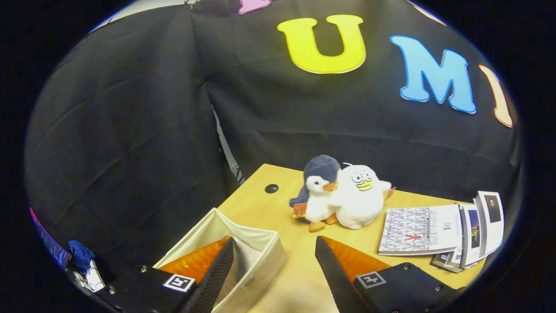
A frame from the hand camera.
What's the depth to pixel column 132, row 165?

63.2 centimeters.

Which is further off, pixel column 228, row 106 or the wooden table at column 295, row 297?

Pixel column 228, row 106.

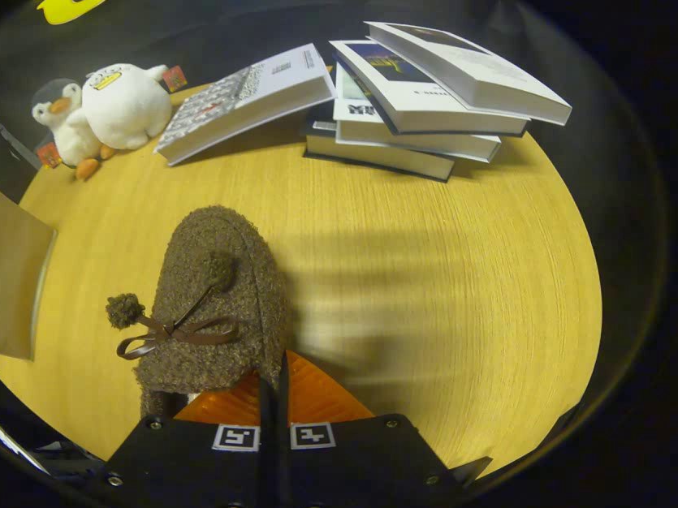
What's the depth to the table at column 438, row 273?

23.3 centimeters.

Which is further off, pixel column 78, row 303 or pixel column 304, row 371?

Pixel column 78, row 303.

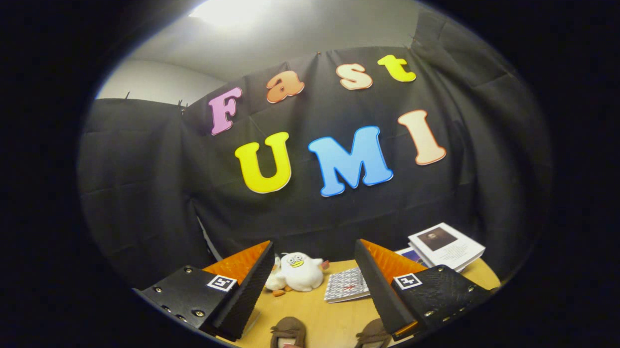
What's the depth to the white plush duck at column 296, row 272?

48.5 centimeters.

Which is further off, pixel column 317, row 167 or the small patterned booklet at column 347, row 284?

Pixel column 317, row 167.

